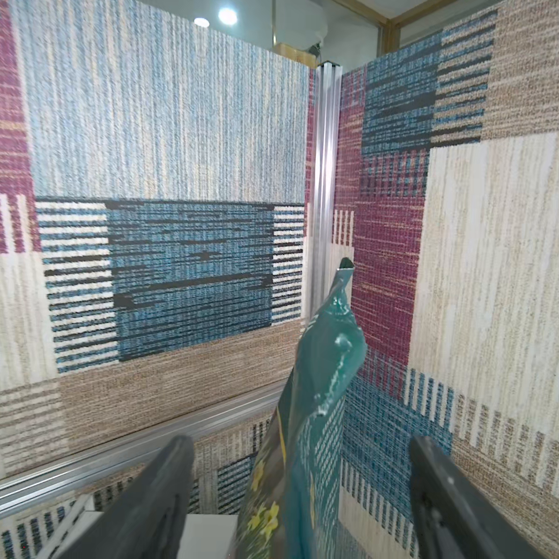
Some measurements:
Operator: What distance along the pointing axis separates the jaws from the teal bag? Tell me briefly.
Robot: Around 2.8 centimeters to go.
